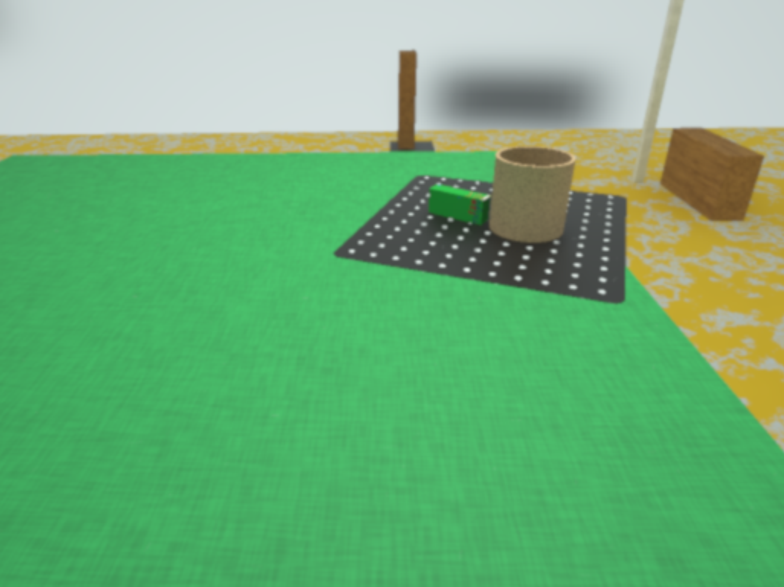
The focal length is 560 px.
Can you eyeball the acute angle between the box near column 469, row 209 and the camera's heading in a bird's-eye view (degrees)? 55
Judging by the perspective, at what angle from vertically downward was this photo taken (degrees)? 61
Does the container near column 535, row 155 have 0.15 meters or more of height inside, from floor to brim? No.
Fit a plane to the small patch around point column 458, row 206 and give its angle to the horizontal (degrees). 90
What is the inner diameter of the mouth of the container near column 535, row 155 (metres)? 0.09
